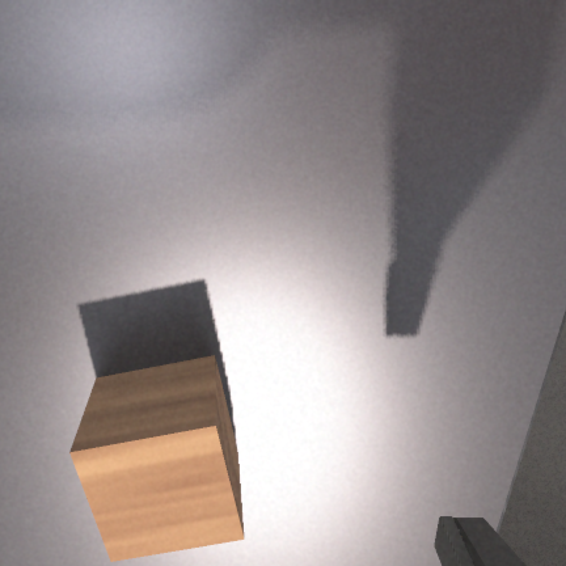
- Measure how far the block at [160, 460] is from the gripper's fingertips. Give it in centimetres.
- 1 cm
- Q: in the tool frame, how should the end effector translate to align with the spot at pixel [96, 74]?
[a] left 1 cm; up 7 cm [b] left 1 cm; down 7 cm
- [a]
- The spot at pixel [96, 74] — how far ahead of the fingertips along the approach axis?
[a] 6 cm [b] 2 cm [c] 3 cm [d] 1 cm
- [c]
